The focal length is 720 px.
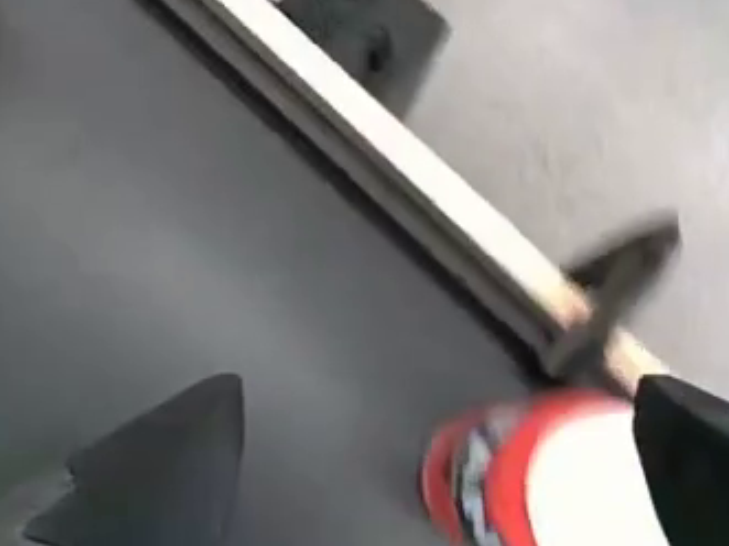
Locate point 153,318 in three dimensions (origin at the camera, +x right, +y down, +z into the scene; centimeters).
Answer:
(-9.9, 2.1, 33.4)

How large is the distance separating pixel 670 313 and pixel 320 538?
1.08m

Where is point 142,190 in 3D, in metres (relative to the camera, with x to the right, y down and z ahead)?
(-0.108, -0.040, 0.347)

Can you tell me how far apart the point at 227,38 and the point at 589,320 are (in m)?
0.22

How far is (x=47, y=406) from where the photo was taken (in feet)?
1.04

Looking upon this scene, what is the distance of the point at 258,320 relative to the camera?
0.34 meters

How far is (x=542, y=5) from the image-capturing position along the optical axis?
4.407 ft

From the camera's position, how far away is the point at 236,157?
1.176 feet

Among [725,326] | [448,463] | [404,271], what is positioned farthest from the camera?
[725,326]

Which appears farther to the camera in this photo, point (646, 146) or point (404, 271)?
point (646, 146)

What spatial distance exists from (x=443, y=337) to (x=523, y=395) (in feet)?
0.16

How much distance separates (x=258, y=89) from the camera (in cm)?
35.7

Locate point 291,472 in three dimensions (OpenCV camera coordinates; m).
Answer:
(-0.033, 0.092, 0.327)

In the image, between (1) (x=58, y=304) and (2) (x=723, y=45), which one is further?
(2) (x=723, y=45)

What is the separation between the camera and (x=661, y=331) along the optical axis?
4.055 ft

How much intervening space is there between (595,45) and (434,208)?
44.96 inches

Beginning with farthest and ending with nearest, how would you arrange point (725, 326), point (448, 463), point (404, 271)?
1. point (725, 326)
2. point (404, 271)
3. point (448, 463)

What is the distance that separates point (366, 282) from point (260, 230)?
0.06 m

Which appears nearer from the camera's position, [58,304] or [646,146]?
[58,304]

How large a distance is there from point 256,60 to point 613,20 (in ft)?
3.90

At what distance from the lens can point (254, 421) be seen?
1.083 ft

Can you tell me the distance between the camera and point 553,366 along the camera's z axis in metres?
0.33

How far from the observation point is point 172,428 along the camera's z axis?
3.28 inches
